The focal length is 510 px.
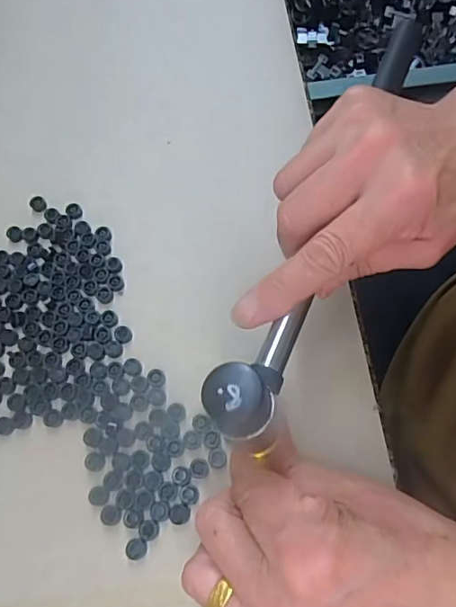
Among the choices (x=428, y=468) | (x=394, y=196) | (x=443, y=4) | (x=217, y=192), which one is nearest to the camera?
(x=394, y=196)

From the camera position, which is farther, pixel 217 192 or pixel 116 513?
pixel 217 192

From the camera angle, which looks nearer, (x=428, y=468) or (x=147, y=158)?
(x=428, y=468)

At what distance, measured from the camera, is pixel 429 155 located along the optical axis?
0.657 ft

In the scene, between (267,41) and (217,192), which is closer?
(217,192)

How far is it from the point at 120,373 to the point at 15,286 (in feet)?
0.278

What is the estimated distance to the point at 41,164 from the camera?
1.118 ft

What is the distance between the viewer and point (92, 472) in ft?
0.860

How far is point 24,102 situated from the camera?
0.370 meters

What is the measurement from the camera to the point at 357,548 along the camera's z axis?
181 millimetres

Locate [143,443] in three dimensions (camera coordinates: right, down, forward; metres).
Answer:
(-0.041, 0.069, 0.266)

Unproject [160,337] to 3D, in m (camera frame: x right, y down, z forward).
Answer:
(-0.037, 0.018, 0.292)

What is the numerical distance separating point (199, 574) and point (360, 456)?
95 millimetres

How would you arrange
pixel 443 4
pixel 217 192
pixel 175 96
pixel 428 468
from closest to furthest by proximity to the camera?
pixel 428 468 → pixel 217 192 → pixel 175 96 → pixel 443 4

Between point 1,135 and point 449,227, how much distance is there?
0.988 ft

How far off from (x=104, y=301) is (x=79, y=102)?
16.3cm

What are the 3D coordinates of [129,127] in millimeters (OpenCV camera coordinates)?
(-67, -122, 354)

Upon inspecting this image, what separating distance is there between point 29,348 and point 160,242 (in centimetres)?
9.4

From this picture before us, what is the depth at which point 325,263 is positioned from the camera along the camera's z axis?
0.207m

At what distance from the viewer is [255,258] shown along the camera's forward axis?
12.03 inches

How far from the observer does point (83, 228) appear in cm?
31.8

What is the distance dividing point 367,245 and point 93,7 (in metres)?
0.332

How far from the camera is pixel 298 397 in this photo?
26.9cm
